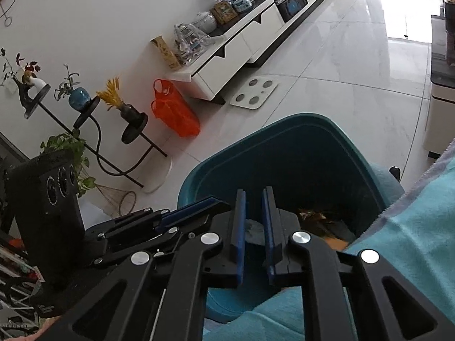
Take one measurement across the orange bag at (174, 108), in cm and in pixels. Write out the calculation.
Physical size: about 23.2 cm
Endpoints: (160, 119), (185, 101)
Size in pixels = sqrt((185 - 160)^2 + (119 - 101)^2) = 31 px
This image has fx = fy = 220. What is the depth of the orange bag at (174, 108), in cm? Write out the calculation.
Depth = focal length * physical size / size in pixels = 220 * 23.2 / 31 = 164.6 cm
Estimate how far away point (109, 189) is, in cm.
152.7
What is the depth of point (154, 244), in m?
0.123
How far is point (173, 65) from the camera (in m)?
1.624
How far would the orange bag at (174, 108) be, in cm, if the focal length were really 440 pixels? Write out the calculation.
Depth = focal length * physical size / size in pixels = 440 * 23.2 / 31 = 329.3 cm
